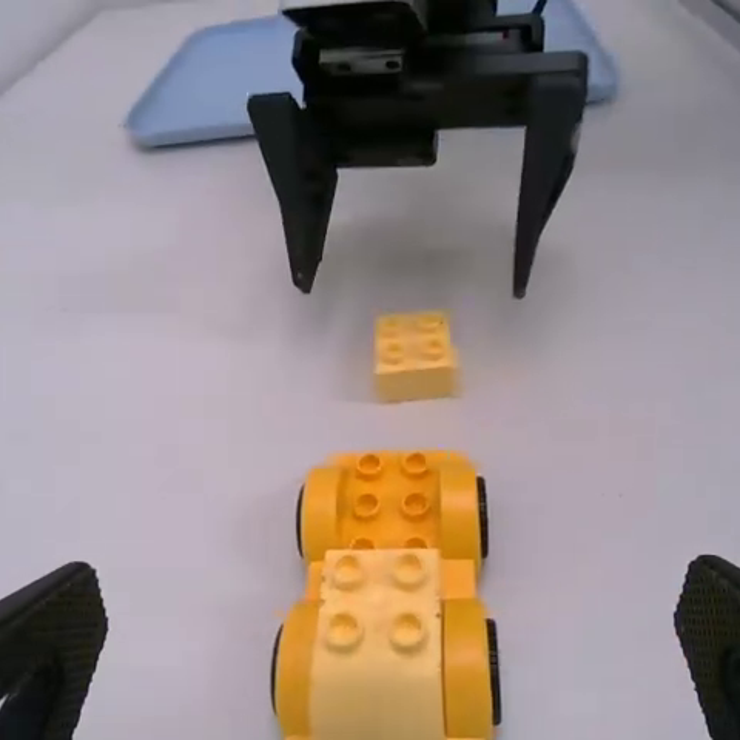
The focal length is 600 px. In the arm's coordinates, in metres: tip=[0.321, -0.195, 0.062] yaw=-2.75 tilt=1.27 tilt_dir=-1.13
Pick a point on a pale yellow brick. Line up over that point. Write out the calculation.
Pale yellow brick: at (376, 648)
Spot straight below the gripper: (440, 723)
Offset right in the picture ≈ -0.015 m
Offset up in the picture ≈ 0.017 m
Picture right, in the arm's axes = (cos(yaw), sin(yaw)) = (cos(-2.75), sin(-2.75)) = (-0.924, -0.382)
Picture up, in the arm's axes = (-sin(yaw), cos(yaw)) = (0.382, -0.924)
Move = offset right × picture right + offset up × picture up = -0.015 × (-0.924, -0.382) + 0.017 × (0.382, -0.924) = (0.020, -0.010) m
New position = tip + move = (0.321, -0.195) + (0.020, -0.010) = (0.341, -0.205) m
Distance to move = √(0.020² + (-0.010)²) = 0.022 m
Lined up before moving (within 0.02 m)? 0.022 ≥ 0.02, so no
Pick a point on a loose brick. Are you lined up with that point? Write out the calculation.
Loose brick: at (413, 358)
Spot straight below the gripper: (440, 723)
Offset right in the picture ≈ -0.003 m
Offset up in the picture ≈ 0.140 m
Picture right, in the arm's axes = (cos(yaw), sin(yaw)) = (cos(-2.75), sin(-2.75)) = (-0.924, -0.382)
Picture up, in the arm's axes = (-sin(yaw), cos(yaw)) = (0.382, -0.924)
Move = offset right × picture right + offset up × picture up = -0.003 × (-0.924, -0.382) + 0.140 × (0.382, -0.924) = (0.056, -0.128) m
New position = tip + move = (0.321, -0.195) + (0.056, -0.128) = (0.377, -0.323) m
Distance to move = √(0.056² + (-0.128)²) = 0.140 m
Lined up (within 0.02 m)? 0.140 ≥ 0.02, so no
